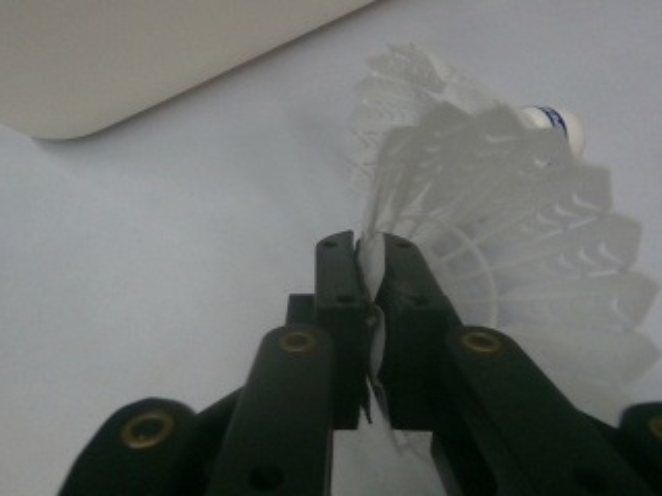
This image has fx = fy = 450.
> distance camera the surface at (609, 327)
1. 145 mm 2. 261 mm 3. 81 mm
1. 145 mm
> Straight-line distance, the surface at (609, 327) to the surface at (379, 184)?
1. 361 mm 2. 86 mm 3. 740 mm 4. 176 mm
2. 86 mm
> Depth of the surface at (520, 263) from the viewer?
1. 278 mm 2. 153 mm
2. 153 mm
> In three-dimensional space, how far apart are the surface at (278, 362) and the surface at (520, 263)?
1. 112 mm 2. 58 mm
1. 112 mm
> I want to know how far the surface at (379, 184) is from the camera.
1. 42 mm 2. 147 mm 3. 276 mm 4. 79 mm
2. 147 mm
